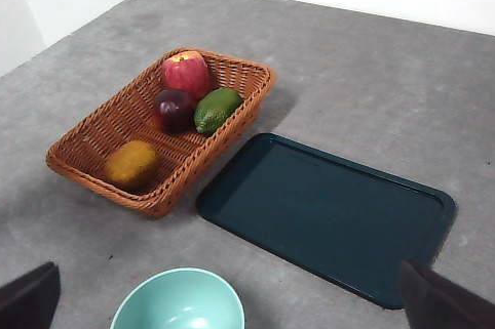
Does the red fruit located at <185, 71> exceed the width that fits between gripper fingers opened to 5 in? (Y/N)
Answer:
N
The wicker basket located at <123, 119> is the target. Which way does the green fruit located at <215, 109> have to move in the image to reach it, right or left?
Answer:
left
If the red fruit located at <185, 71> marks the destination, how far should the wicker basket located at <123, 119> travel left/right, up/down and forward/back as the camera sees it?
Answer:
right: 3.5 in, up: 2.7 in, back: 0.2 in
